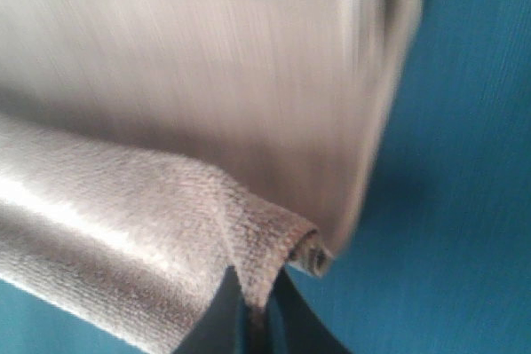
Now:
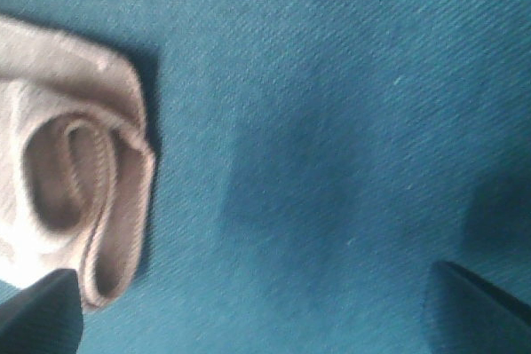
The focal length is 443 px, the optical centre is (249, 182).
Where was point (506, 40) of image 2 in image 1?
out of view
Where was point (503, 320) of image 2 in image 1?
on the gripper
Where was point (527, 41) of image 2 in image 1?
out of view
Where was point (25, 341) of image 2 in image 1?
on the gripper
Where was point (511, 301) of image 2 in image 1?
on the gripper
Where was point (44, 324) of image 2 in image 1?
on the gripper
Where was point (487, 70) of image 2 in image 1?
out of view
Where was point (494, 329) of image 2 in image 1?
on the gripper
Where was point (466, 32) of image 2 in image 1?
out of view
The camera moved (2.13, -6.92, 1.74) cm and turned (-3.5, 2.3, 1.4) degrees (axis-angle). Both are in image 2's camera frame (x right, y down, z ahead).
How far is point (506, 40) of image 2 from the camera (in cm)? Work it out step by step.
Match in image 1: out of view, so can't triangulate
Estimated depth ≈ 12.5 cm
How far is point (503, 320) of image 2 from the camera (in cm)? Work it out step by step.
Match in image 1: it moves with the camera, so can't triangulate
Estimated depth ≈ 8.8 cm
